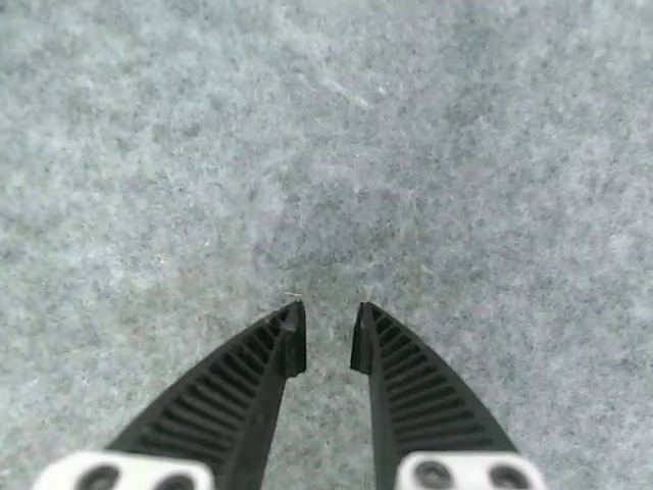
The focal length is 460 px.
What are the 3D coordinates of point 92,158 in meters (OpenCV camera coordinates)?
(-0.072, -0.026, 0.147)

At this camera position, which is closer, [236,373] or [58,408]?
[236,373]

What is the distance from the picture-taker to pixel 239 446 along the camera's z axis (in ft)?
0.272

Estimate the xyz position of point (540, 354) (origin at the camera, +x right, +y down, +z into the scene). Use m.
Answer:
(0.072, 0.038, 0.154)

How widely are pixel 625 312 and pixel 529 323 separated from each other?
34mm

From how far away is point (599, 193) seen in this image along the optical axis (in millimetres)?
157

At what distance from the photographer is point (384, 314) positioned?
12.5 centimetres

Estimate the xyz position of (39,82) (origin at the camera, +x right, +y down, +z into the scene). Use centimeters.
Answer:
(-8.9, -5.0, 14.6)

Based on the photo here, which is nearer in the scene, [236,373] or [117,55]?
[236,373]

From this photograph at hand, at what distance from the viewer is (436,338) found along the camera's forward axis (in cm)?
15.2

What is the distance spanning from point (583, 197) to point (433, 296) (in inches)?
2.41

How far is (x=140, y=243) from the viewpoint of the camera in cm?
14.7

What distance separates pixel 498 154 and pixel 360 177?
4.7 centimetres

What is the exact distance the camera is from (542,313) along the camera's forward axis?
0.154m

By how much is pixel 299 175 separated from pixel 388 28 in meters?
0.057

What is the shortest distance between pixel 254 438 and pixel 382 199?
86 millimetres

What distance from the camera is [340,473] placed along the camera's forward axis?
5.79 inches

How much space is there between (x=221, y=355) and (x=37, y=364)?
74 millimetres

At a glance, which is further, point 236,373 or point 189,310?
point 189,310

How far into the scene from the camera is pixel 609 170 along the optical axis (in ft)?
0.517

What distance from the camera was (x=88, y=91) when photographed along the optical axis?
147 millimetres
